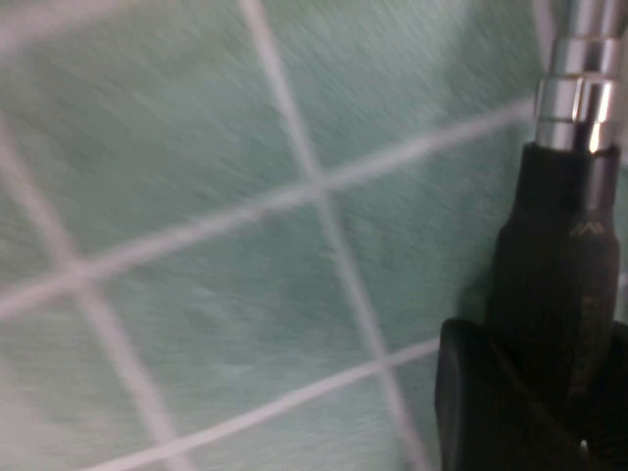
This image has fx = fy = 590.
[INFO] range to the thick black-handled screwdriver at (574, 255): 98 mm
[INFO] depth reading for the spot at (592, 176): 97 mm
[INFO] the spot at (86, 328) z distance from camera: 116 mm
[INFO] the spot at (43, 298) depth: 113 mm
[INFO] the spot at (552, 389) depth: 103 mm
